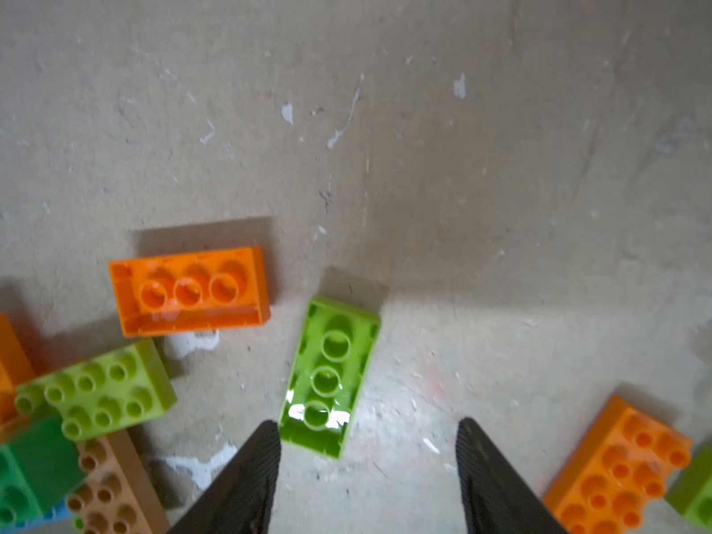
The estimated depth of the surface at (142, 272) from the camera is 133 mm.
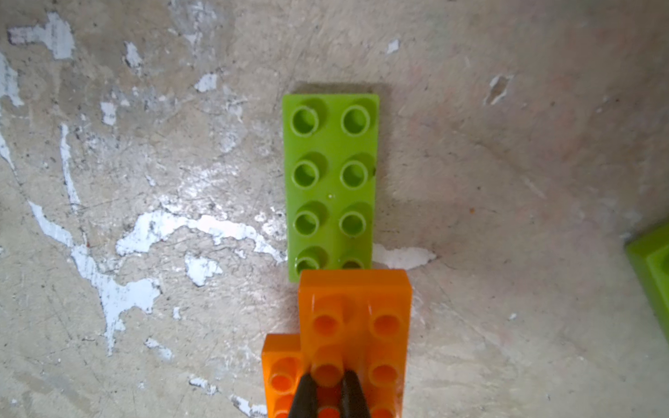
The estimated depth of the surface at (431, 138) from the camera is 113 mm.
